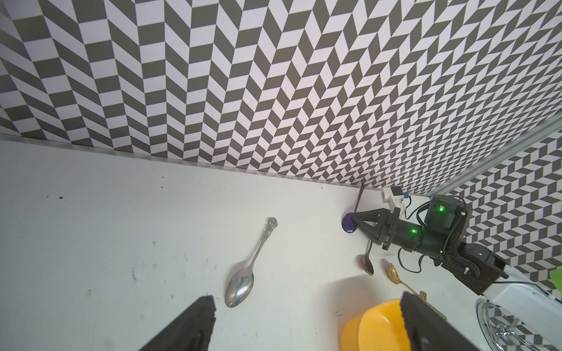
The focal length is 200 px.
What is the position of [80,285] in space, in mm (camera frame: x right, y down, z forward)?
(-263, 110, 238)

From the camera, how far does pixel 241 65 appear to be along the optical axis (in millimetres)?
276

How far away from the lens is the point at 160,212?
12.61 inches

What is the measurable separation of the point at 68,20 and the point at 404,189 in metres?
0.861

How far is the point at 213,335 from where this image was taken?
10.75 inches

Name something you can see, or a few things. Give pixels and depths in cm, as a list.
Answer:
- purple spoon (347, 224): 50.3 cm
- ornate silver spoon (252, 268): 33.8 cm

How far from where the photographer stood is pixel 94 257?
257 millimetres

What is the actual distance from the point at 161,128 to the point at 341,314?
1.469 feet

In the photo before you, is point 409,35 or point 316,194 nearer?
point 409,35

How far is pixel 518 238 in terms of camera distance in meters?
0.639

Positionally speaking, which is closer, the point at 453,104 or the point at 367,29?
the point at 367,29

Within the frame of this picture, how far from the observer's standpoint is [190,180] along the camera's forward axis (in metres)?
0.370

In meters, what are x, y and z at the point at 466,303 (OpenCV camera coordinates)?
(0.504, 0.324, 0.588)

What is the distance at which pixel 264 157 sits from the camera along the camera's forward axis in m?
0.438

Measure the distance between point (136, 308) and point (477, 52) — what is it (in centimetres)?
64.1

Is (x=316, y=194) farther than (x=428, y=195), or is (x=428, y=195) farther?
(x=428, y=195)

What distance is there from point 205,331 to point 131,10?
0.975ft

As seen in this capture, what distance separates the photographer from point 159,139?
0.339 m
